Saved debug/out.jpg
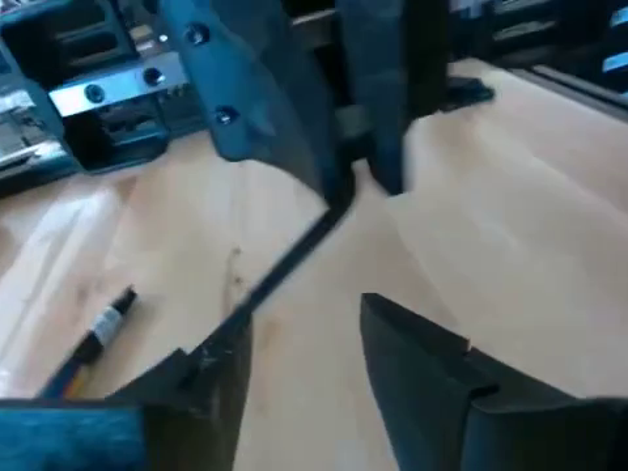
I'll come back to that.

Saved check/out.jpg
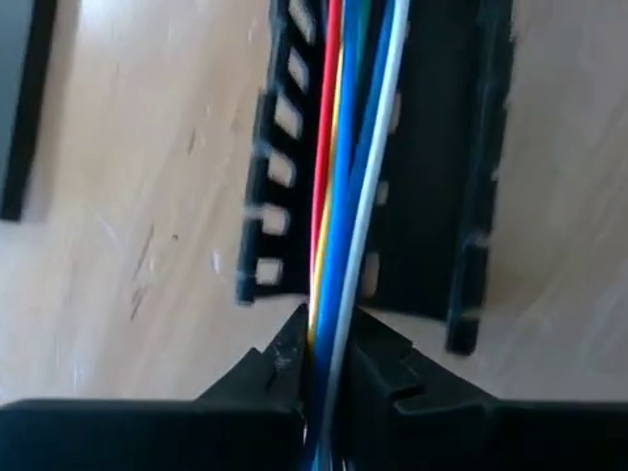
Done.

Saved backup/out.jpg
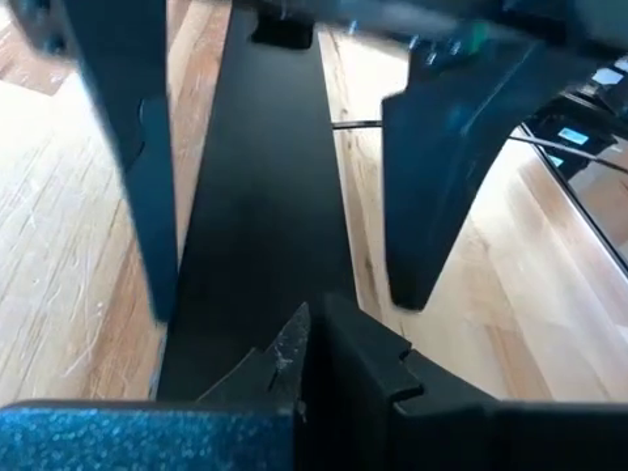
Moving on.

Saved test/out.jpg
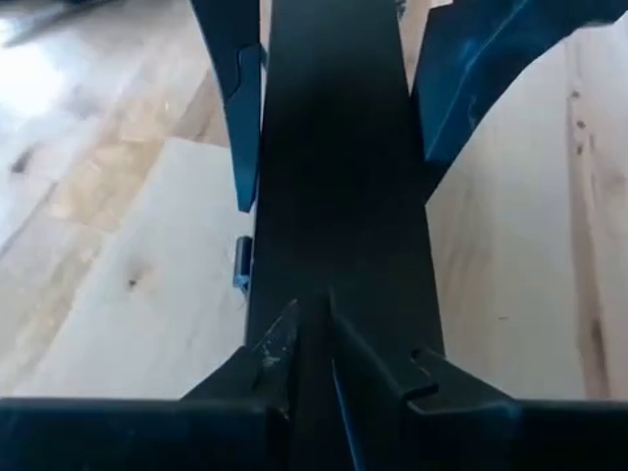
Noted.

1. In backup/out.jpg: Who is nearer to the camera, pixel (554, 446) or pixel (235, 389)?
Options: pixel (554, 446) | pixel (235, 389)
pixel (554, 446)
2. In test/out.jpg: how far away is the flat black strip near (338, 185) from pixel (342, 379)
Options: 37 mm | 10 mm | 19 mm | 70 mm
70 mm
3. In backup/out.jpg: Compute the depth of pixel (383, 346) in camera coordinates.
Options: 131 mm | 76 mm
76 mm
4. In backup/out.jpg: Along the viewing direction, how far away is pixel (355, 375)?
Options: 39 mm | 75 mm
75 mm
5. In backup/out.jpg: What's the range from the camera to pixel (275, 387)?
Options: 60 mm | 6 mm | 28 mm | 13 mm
60 mm
